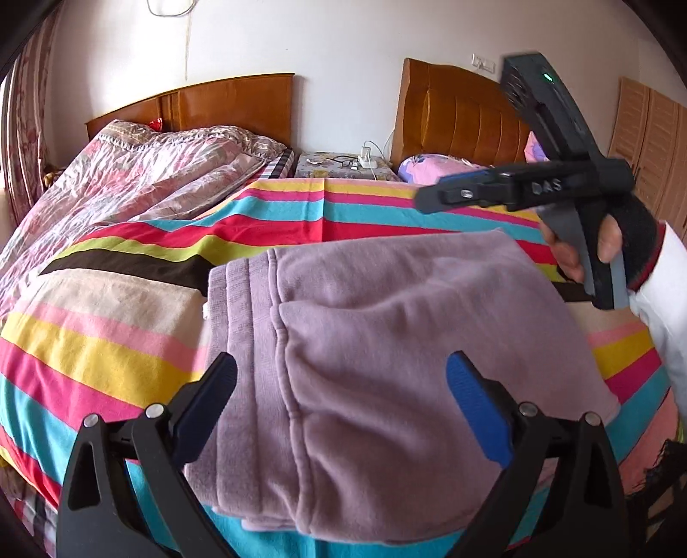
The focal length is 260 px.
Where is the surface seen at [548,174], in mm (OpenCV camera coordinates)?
(115, -60, 105)

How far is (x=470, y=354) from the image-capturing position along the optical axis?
0.153 meters

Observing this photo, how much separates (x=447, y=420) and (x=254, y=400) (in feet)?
0.356

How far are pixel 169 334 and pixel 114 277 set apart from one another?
11.7 centimetres

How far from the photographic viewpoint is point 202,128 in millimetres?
1093

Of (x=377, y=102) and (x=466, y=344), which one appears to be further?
(x=377, y=102)

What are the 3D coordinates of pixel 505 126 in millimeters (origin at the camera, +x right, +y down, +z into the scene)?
(1028, -983, 1218)

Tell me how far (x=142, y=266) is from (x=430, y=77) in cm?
156.9

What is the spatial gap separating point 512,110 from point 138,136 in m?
2.245

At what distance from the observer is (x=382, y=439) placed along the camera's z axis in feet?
0.384

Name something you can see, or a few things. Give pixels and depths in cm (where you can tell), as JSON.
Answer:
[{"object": "bed", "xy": [107, 342]}, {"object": "ribbed waistband", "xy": [241, 310], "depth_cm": 16.8}, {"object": "pants", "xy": [386, 342], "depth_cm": 14.7}]

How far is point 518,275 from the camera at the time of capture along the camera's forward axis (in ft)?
0.748

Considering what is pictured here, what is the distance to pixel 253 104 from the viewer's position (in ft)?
3.809

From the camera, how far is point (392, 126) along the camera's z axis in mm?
1375

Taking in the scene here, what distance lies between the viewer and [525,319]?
0.601 feet

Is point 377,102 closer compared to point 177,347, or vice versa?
point 177,347

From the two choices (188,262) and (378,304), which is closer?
(378,304)

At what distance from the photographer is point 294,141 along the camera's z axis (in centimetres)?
138.8
